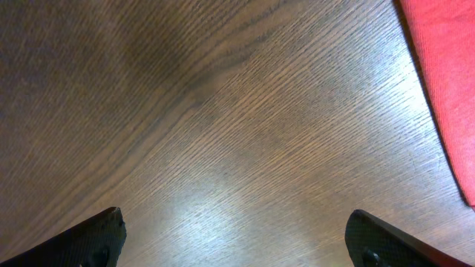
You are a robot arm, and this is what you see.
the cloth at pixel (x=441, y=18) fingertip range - 14.5cm
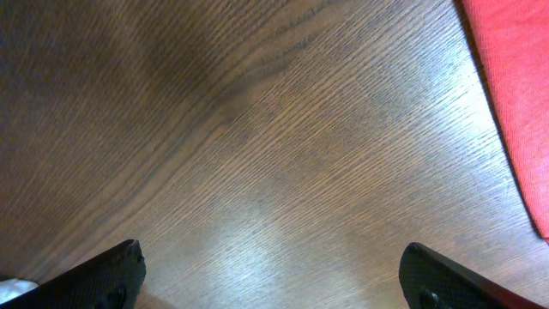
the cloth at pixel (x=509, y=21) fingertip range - 14.5cm
